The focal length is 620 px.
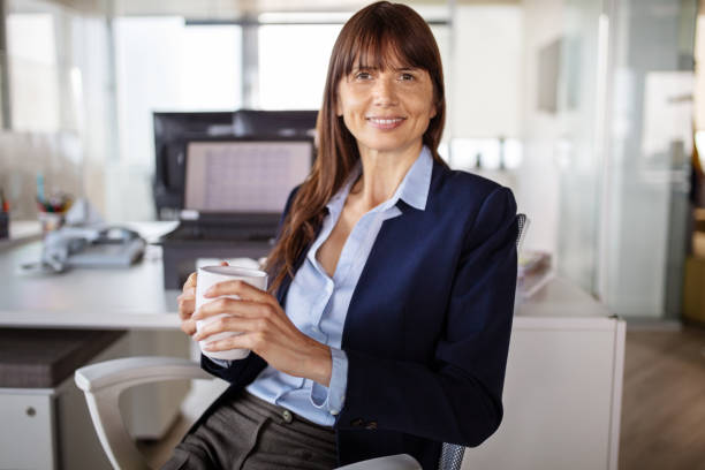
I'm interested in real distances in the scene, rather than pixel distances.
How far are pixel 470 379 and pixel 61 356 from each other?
3.40 feet

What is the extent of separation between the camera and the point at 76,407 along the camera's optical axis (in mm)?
1572

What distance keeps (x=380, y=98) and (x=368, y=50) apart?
3.5 inches

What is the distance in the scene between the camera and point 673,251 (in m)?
4.11

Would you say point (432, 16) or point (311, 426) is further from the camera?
point (432, 16)

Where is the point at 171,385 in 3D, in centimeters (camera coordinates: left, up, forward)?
(78, -64, 265)

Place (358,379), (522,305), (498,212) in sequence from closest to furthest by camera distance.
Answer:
(358,379) < (498,212) < (522,305)

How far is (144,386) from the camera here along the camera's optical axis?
2.49 meters

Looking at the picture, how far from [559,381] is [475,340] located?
62cm

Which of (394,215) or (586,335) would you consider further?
(586,335)

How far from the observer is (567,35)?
440cm

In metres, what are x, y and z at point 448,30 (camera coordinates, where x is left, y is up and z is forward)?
(-0.76, 1.62, 4.91)

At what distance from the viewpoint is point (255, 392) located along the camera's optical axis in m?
1.21

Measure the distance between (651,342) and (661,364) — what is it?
16.2 inches

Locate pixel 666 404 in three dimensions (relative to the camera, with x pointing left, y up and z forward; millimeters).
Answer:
(-1491, -807, 2943)

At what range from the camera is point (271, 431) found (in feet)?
3.75

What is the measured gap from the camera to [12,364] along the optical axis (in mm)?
1459

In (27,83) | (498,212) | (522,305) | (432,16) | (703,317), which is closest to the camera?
(498,212)

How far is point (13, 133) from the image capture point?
3080mm

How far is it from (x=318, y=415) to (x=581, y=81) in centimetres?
378

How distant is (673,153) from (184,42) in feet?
12.5

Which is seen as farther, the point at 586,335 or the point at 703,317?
the point at 703,317

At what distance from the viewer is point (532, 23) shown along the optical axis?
5.07 metres
